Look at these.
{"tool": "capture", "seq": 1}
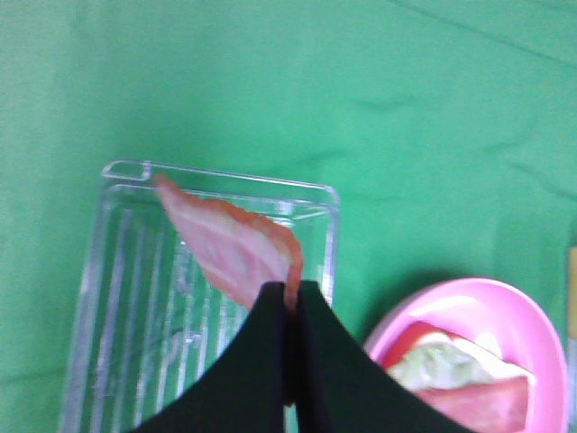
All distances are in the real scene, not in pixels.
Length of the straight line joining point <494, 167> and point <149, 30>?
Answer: approx. 29.8 centimeters
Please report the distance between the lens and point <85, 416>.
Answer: approx. 24.2 centimeters
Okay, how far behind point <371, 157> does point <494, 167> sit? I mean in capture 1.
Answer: approx. 5.4 centimeters
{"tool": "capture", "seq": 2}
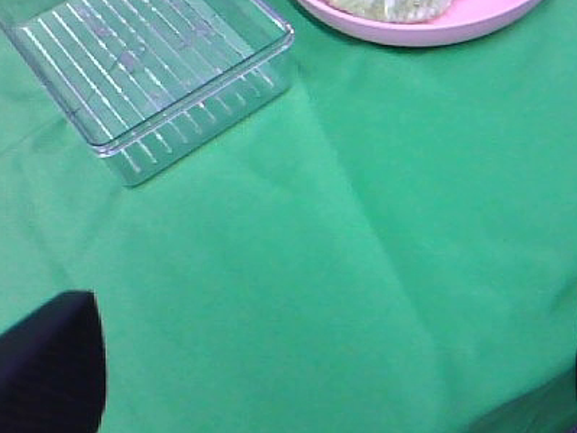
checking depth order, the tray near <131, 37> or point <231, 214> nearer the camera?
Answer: point <231, 214>
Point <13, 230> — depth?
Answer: approx. 42.0 centimeters
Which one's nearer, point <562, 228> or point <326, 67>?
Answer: point <562, 228>
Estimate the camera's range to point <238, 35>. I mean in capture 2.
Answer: approx. 47.5 centimeters
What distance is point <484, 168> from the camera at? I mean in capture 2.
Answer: approx. 40.3 centimeters
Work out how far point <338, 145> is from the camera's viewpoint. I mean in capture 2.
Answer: approx. 42.3 centimeters
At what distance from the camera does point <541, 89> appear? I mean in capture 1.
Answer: approx. 42.0 centimeters
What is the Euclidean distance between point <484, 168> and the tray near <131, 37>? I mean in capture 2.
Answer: approx. 25.3 centimeters
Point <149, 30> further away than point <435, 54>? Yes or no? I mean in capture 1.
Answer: no
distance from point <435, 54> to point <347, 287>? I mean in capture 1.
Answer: approx. 20.4 centimeters
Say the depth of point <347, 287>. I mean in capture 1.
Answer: approx. 31.8 centimeters
